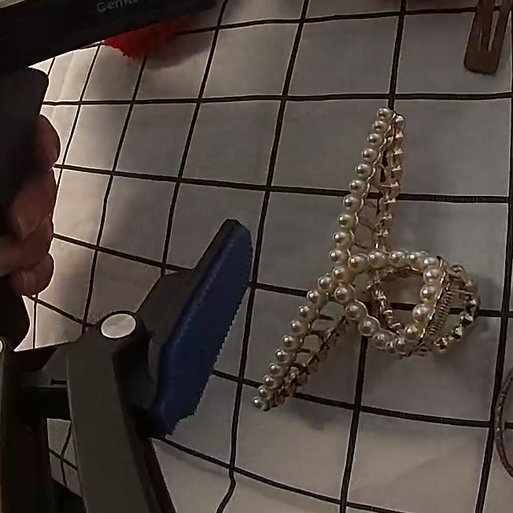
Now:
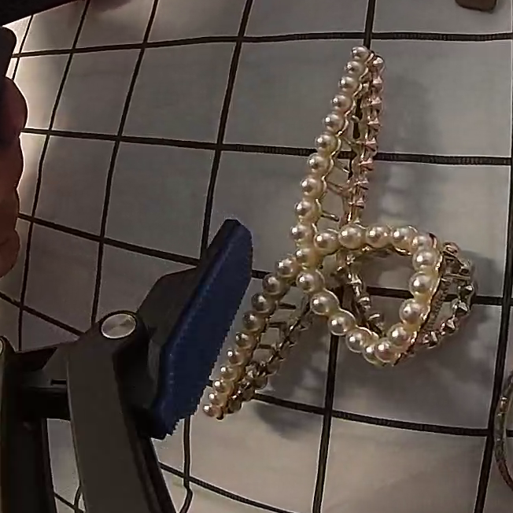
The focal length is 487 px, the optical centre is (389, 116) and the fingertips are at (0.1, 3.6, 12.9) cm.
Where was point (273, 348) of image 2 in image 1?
[312, 352]
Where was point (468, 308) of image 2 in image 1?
[472, 319]
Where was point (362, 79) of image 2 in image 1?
[386, 134]
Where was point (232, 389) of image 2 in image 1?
[278, 384]
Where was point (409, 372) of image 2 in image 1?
[425, 374]
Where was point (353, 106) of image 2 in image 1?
[380, 157]
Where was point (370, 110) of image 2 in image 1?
[393, 159]
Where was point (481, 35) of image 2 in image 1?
[485, 94]
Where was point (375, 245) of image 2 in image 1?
[395, 266]
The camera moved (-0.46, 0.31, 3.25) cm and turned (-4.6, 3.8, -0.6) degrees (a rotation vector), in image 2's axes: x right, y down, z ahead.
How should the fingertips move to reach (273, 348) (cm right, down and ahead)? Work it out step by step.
In image 1: (312, 352)
Lens distortion: large, but it mostly cancels out here
With the camera's turn undone = (312, 352) rotated by (4.6, -3.8, 0.6) degrees = (280, 307)
Shift in y = 307 - 348 = -41 px
Pixels from centre = 307 - 116 = 191 px
Depth = (focal length * move down - pixels from centre * move ahead) / shift = (487 * 0.31 - 191 * 3.25) / (-41) = (150.97 - 620.75) / (-41) = -469.78 / (-41) = 11.5 cm
Right of the camera ≈ -3.1 cm
Down from the camera ≈ 6.1 cm
Offset = (right, down, depth) - fingertips = (-3.1, 6.1, 11.5) - (0.1, 3.6, 12.9) = (-3.2, 2.5, -1.4) cm
Between the fingers? no
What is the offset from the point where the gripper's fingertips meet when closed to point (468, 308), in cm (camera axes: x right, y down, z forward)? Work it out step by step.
In image 1: (472, 319)
Lens distortion: too large to triangulate
Depth ≈ 12.3 cm
Right of the camera ≈ 2.1 cm
Down from the camera ≈ 5.2 cm
Offset = (right, down, depth) - fingertips = (2.1, 5.2, 12.3) - (0.1, 3.6, 12.9) = (2.0, 1.6, -0.6) cm
Between the fingers? maybe
